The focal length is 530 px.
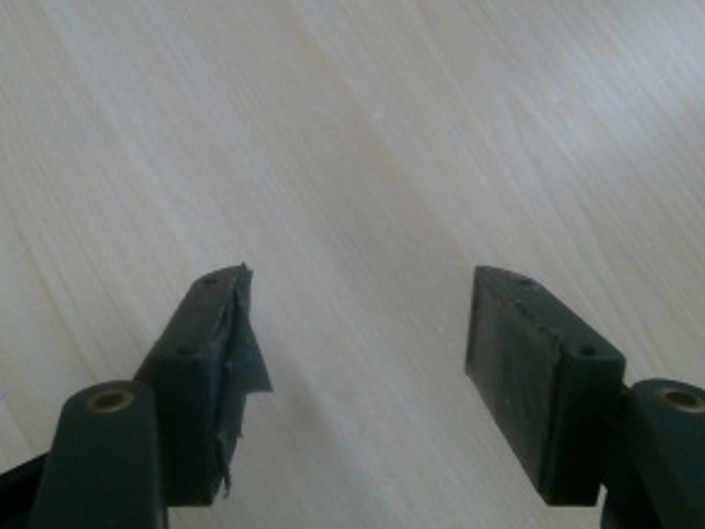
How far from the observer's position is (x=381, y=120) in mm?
184

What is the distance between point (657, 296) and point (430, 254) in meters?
0.09

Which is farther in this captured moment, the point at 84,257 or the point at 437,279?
the point at 437,279

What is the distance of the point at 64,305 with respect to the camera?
0.13 m

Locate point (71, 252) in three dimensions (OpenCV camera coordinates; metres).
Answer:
(-0.076, -0.003, 0.137)

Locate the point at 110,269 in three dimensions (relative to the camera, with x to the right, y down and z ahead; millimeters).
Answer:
(-66, 1, 140)

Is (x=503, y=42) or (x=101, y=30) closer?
(x=101, y=30)

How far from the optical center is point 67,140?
0.476ft

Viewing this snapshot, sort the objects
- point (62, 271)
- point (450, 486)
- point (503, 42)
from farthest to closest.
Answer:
point (503, 42), point (450, 486), point (62, 271)

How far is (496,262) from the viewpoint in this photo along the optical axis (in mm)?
183

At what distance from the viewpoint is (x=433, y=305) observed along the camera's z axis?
171 millimetres

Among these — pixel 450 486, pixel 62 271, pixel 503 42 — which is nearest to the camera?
pixel 62 271

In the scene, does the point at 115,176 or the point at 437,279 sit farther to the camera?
the point at 437,279

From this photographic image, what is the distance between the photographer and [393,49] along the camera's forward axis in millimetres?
193

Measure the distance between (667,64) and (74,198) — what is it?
0.767 feet

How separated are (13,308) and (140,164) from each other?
0.05 meters

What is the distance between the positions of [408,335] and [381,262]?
0.02 m

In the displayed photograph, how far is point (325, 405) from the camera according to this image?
151mm

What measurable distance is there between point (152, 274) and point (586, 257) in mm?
147

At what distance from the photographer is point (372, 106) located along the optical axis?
7.24 inches

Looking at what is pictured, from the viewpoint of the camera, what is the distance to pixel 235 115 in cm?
16.7

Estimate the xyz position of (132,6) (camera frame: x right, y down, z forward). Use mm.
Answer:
(-70, -83, 165)

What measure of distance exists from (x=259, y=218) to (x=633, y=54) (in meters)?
0.17
